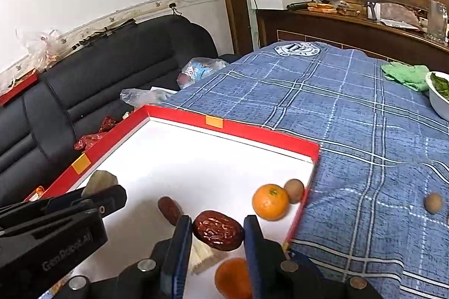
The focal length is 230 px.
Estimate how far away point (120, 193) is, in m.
0.169
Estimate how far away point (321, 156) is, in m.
0.240
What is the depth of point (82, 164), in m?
0.252
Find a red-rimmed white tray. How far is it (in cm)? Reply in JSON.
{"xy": [207, 162], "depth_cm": 25.2}
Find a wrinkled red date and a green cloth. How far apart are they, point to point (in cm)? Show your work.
Wrinkled red date: pixel (215, 228), depth ≈ 10.9 cm
Green cloth: pixel (397, 68), depth ≈ 36.0 cm
Offset across the image ≈ 46.8 cm
Depth offset = 36.0 - 10.9 = 25.1 cm
Distance = √(offset across the image² + depth offset²) = √(46.8² + 25.1²) = 53.1 cm
